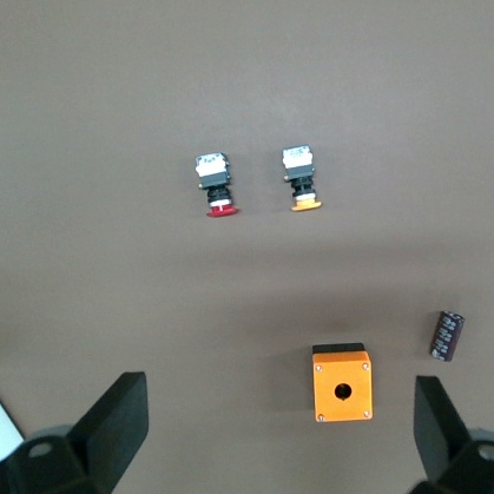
- Measure the width of the orange box at pixel column 343, row 382 from the image. In cm, please. Digits only.
= 7.4
- What's the depth to the orange box at pixel column 343, row 382 (cm)? Digits only.
= 57.1
